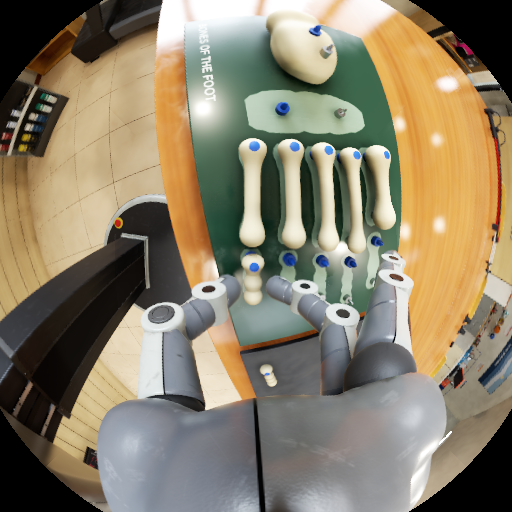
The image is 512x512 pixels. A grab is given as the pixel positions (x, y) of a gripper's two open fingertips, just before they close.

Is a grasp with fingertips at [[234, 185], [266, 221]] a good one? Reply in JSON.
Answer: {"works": false, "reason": "finger_hits_object"}

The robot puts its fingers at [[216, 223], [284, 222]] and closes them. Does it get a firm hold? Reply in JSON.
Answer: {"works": false, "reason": "blocked"}

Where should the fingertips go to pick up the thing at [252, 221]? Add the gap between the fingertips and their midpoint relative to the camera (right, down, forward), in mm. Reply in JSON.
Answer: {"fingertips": [[230, 193], [271, 193]], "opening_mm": 34, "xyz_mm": [-4, -53, 145]}

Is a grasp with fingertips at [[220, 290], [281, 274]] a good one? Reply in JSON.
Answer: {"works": true}

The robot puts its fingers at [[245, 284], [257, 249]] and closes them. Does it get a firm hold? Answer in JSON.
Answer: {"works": false, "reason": "finger_hits_object"}

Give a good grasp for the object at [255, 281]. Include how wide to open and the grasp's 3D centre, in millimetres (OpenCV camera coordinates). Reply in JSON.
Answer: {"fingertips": [[231, 275], [270, 273]], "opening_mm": 37, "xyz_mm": [-5, 18, 170]}

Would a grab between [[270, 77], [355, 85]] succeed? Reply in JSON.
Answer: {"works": false, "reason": "misses"}

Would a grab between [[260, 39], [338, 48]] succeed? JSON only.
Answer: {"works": true}

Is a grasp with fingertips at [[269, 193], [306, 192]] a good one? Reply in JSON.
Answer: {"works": true}

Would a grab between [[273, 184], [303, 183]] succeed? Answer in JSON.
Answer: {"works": true}

